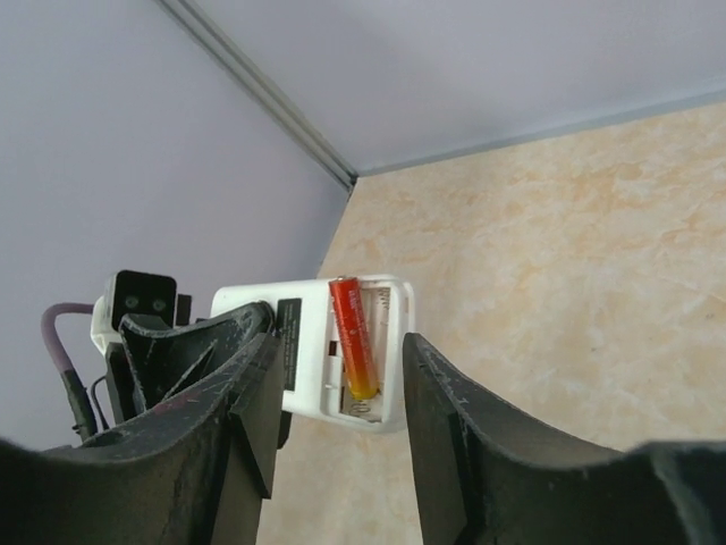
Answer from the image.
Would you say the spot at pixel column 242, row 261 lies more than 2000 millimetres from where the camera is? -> no
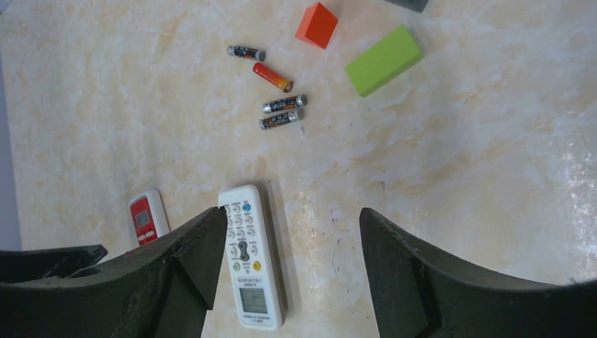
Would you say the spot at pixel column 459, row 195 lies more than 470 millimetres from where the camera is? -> no
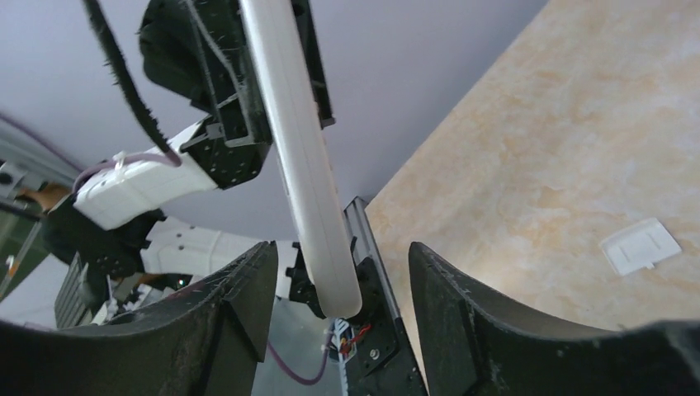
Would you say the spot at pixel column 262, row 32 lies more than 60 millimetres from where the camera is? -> yes
